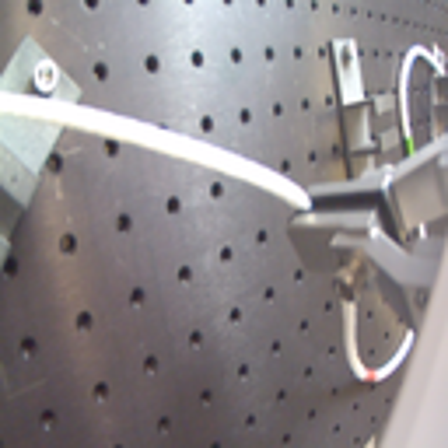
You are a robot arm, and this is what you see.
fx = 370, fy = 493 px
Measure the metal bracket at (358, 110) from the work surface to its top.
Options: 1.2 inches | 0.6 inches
1.2 inches
